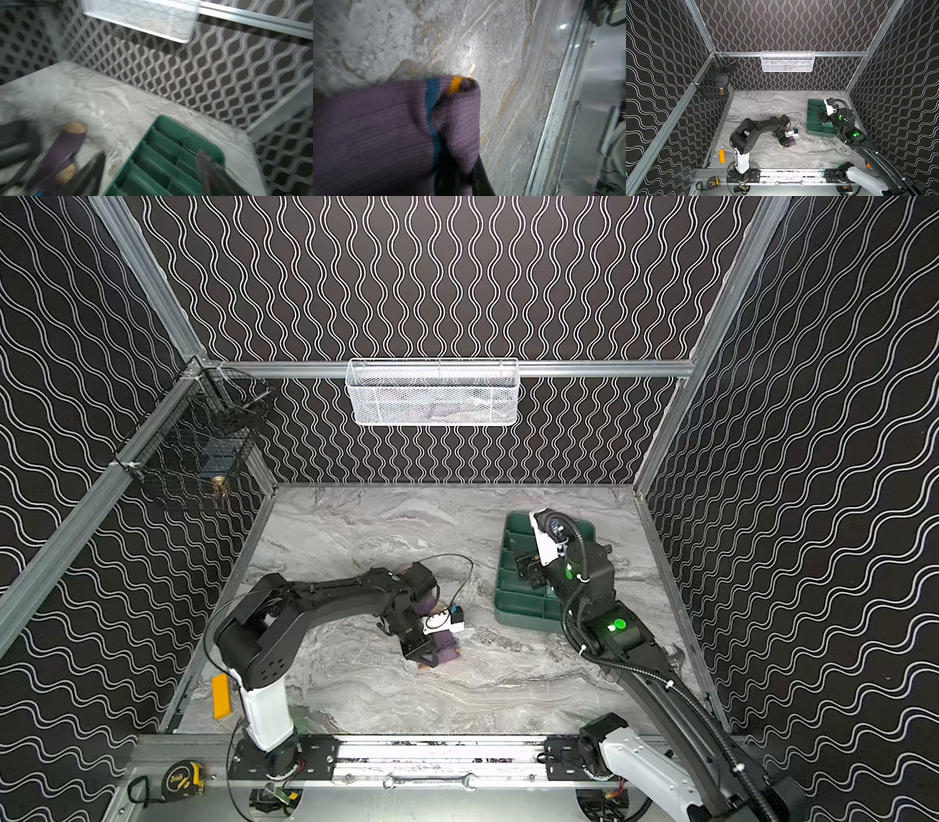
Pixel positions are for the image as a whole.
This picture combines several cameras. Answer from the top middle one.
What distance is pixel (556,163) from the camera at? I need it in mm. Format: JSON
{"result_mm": 202}
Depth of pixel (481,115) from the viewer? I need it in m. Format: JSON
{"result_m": 0.107}
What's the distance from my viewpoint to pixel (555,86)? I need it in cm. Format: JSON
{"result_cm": 17.2}
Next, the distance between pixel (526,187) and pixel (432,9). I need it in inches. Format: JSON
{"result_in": 9.7}
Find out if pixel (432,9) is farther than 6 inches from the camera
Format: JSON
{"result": false}
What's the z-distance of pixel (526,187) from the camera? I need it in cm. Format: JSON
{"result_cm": 17.3}
